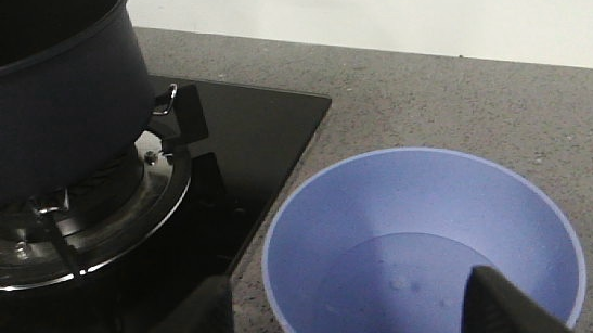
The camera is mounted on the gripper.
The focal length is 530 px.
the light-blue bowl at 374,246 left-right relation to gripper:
right
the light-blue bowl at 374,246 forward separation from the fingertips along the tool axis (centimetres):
18.5
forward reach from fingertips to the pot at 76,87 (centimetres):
18.0
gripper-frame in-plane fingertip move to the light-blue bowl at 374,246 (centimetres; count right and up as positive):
[1.6, -8.8]
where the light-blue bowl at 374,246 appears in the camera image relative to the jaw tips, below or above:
above
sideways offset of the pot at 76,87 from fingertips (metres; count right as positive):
-0.142
